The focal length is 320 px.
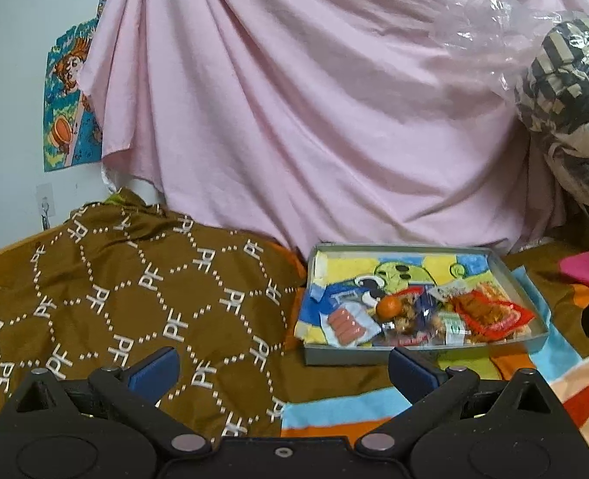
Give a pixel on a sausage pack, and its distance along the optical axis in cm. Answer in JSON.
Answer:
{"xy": [347, 326], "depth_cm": 40.7}

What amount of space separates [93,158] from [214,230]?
42.0cm

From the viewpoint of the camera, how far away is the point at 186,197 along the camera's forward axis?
1.800ft

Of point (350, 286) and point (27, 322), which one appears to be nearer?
point (27, 322)

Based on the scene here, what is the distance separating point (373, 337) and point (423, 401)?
1.096ft

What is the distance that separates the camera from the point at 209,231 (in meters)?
0.443

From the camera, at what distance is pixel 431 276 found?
1.740ft

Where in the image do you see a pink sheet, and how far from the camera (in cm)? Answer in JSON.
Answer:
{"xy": [302, 103], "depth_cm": 54.6}

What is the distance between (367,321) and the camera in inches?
15.81

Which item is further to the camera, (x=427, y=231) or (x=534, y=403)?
(x=427, y=231)

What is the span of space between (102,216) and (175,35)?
0.366m

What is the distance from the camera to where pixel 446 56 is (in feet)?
1.738

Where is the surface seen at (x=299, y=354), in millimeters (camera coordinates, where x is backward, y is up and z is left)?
(-406, -150, -7)

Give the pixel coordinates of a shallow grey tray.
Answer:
(423, 353)

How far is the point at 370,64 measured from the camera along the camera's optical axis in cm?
51.9

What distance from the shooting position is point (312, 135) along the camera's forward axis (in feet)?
1.852

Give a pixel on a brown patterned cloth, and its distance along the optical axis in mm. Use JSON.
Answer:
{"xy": [116, 311], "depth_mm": 333}

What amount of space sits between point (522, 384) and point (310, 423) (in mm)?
298

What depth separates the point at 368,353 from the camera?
14.30 inches

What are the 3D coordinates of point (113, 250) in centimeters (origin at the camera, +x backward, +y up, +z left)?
(-37.3, -1.0, 23.4)

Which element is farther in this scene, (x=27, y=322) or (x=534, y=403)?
(x=27, y=322)
